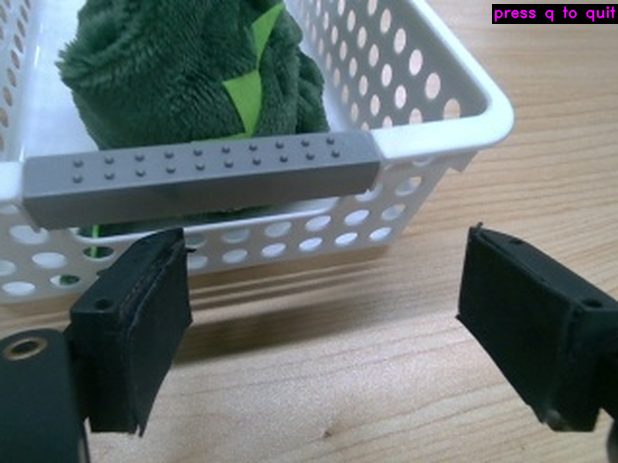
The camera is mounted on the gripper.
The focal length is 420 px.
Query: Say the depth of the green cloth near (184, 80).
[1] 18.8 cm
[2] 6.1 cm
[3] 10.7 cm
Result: 3
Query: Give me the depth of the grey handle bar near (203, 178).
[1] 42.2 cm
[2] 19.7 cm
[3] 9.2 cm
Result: 3
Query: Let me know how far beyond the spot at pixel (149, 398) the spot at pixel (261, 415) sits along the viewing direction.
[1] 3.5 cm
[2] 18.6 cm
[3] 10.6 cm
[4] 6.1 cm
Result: 4
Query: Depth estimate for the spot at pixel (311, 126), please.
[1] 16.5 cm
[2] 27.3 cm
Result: 1
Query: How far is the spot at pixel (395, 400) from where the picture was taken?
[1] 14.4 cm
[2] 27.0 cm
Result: 1
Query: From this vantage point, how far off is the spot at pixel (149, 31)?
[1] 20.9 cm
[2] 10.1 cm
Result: 2
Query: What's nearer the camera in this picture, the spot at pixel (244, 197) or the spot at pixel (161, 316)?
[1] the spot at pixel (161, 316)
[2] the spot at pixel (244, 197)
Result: 1
